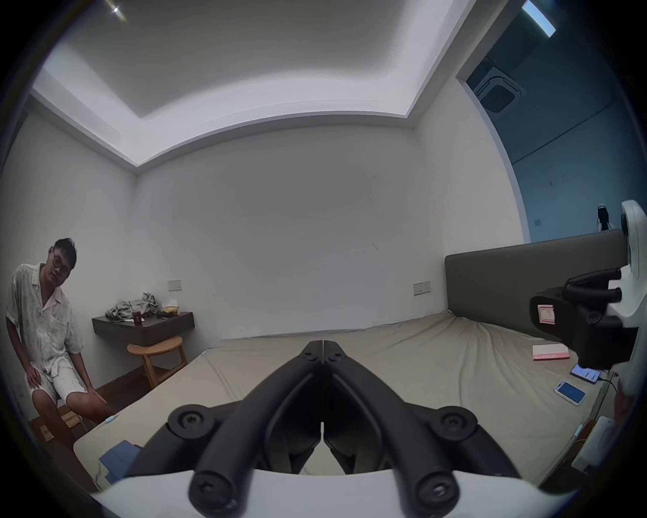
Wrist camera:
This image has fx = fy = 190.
Guess how far the point at (207, 341) is from the lens. A rough figure will do. Spell it out.

one hundred forty centimetres

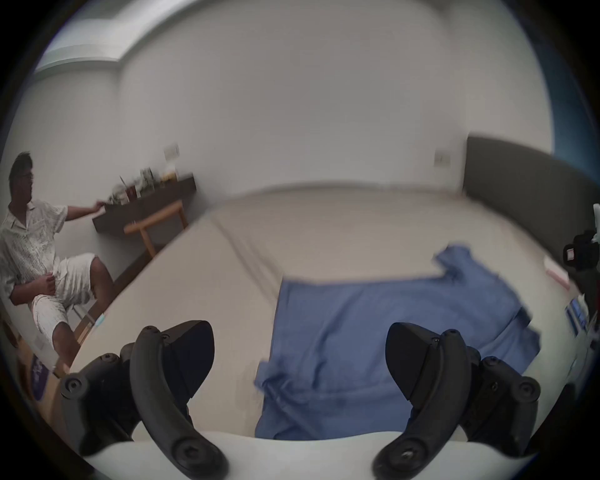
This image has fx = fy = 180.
Guess how far the point at (283, 222) is from the lens. A rough figure will do. Spell it out.

seventy-eight centimetres

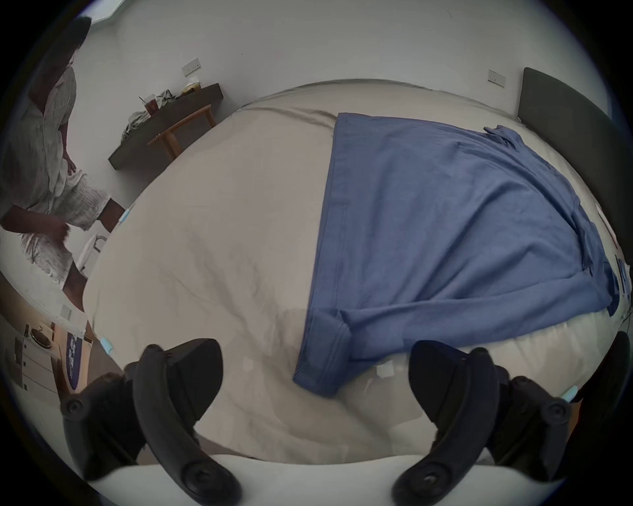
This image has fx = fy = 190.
Guess how far the point at (433, 191) is from the lens. A rough figure will do. Spell it out.

nineteen centimetres

